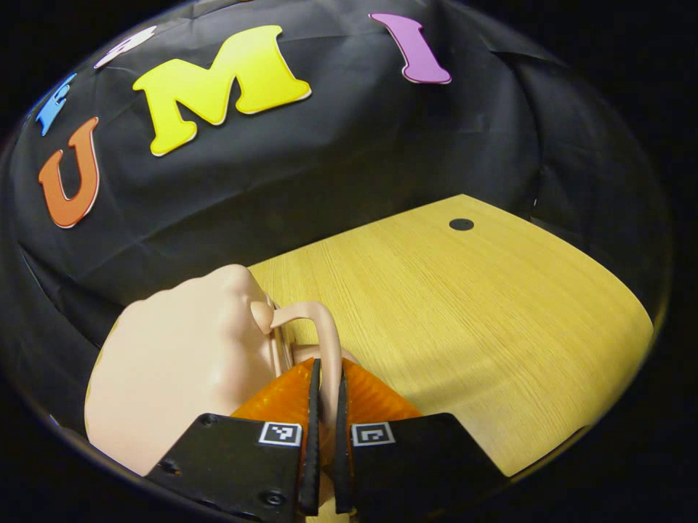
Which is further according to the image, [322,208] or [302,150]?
[322,208]

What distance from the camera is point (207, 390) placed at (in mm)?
89

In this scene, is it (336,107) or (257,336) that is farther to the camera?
(336,107)

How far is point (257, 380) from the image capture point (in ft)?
0.367

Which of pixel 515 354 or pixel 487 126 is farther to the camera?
pixel 487 126

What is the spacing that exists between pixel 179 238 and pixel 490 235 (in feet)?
2.076

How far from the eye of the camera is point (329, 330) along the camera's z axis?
5.08 inches

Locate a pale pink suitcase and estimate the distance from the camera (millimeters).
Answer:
(174, 370), 95 millimeters

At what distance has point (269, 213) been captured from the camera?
426 millimetres

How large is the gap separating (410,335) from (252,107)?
48.2cm

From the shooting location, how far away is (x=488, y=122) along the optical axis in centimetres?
40.8

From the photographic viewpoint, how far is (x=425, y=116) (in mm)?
387

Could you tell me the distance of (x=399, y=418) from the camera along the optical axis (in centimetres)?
7.1

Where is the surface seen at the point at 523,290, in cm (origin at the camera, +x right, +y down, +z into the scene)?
(25.4, 4.5, 26.2)

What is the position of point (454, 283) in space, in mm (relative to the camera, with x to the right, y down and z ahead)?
(155, 36, 313)

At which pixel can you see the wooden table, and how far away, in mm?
[487, 305], 263 mm

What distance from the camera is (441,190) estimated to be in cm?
50.9

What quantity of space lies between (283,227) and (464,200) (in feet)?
1.468

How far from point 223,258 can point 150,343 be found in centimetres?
37.7
